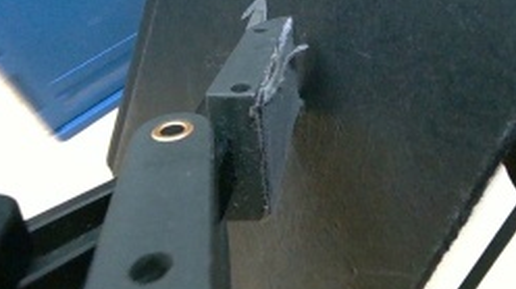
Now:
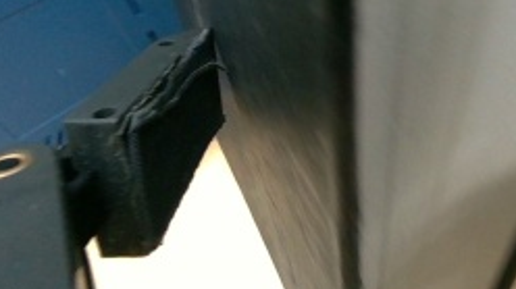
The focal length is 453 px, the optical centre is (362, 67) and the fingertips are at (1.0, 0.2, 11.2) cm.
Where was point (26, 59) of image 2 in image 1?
[68, 6]
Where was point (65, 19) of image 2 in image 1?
out of view
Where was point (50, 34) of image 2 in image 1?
out of view
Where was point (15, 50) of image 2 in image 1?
out of view
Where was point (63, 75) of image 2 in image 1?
[97, 25]
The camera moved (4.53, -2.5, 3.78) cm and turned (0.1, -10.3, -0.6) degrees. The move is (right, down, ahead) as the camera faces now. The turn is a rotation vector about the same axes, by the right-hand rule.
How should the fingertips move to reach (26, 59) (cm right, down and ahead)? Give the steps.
Same point in image 1: (68, 6)
Lens distortion: small
Without the rotation = (68, 6) rotated by (-0.1, 10.3, 0.6) degrees = (173, 10)
Parallax in x = 173 - 26 = 147 px
Pixels from centre = 173 - 362 = -189 px
Depth = (focal length * move right - pixels from centre * move ahead) / parallax = (453 * 4.53 - (-189) * 3.78) / 147 = (2052.09 - (-714.42)) / 147 = 2766.51 / 147 = 18.8 cm
Right of the camera: about -14.1 cm
Down from the camera: about -0.3 cm
From the fingertips = (right, down, depth) - fingertips = (-14.1, -0.3, 18.8) - (1.0, 0.2, 11.2) = (-15.1, -0.5, 7.6) cm
Between the fingers? no
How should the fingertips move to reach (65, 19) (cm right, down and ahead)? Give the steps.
Same point in image 1: out of view, so can't triangulate
Estimated depth: about 18.9 cm
Right of the camera = (x - centre x) * depth / focal length = (65 - 362) * 18.9 / 453 = -12.4 cm
Down from the camera = (y - centre y) * depth / focal length = (19 - 67) * 18.9 / 453 = -2.0 cm
From the fingertips = (right, down, depth) - fingertips = (-12.4, -2.0, 18.9) - (1.0, 0.2, 11.2) = (-13.4, -2.2, 7.7) cm
Between the fingers? no
